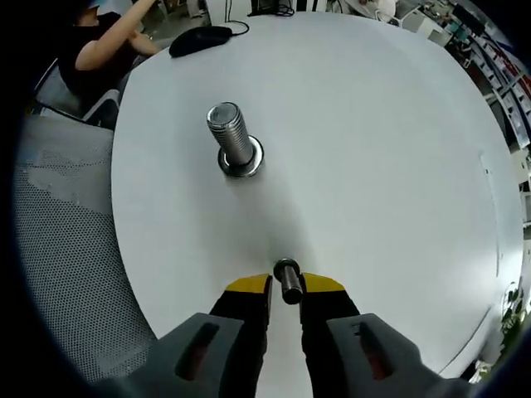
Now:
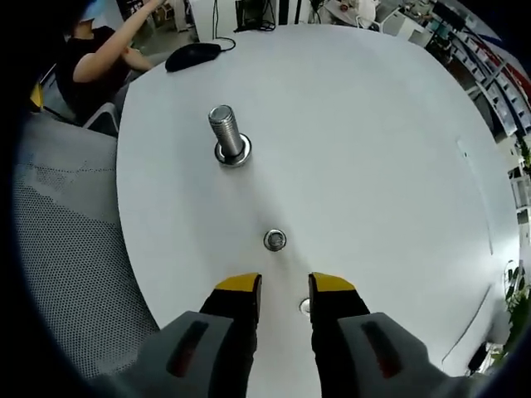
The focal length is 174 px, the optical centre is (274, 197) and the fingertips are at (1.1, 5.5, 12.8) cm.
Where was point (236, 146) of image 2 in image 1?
[243, 154]
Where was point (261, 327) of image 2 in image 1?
[271, 329]
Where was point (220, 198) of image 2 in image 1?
[225, 208]
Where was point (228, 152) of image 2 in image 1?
[234, 161]
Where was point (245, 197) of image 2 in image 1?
[254, 207]
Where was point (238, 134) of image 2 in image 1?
[247, 138]
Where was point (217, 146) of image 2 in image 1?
[221, 152]
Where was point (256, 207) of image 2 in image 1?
[268, 215]
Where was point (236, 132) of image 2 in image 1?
[244, 136]
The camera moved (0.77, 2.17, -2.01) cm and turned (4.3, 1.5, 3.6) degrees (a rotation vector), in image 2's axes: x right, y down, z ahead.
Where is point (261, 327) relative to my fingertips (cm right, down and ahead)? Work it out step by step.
Same point in image 1: (271, 329)
Lens distortion: too large to triangulate
Depth by eye ≈ 13.5 cm
Right of the camera ≈ -1.2 cm
Down from the camera ≈ 12.8 cm
Offset = (right, down, depth) - fingertips = (-1.2, 12.8, 13.5) - (1.1, 5.5, 12.8) = (-2.3, 7.3, 0.7) cm
Is that point where the fingertips would close? no
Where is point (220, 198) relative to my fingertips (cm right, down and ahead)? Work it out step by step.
Same point in image 1: (225, 208)
Lens distortion: small
Corrected for the turn = (225, 208) rotated by (-4.3, -1.5, -3.6) degrees = (221, 225)
Shift in y = 225 - 198 = 27 px
Pixels from centre = 225 - 197 = 28 px
Depth = (focal length * move down - pixels from centre * move ahead) / shift = (174 * 2.17 - 28 * (-2.01)) / 27 = (377.58 - (-56.28)) / 27 = 433.86 / 27 = 16.1 cm
Right of the camera ≈ -5.2 cm
Down from the camera ≈ 0.1 cm
Offset = (right, down, depth) - fingertips = (-5.2, 0.1, 16.1) - (1.1, 5.5, 12.8) = (-6.3, -5.4, 3.3) cm
Is that point where the fingertips would close? no
